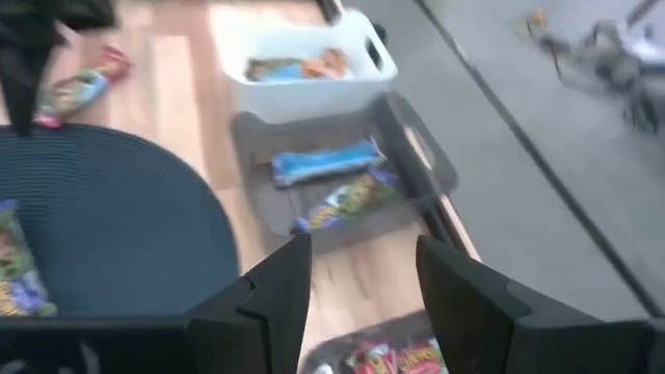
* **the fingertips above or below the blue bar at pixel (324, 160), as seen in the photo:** below
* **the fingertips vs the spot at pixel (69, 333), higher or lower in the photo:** higher
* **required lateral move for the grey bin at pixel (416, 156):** right
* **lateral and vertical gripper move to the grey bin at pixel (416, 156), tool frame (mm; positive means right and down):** (81, 41)
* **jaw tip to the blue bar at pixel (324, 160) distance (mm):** 276
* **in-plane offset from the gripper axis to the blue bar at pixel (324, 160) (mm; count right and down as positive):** (-20, 46)
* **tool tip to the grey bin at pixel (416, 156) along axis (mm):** 269
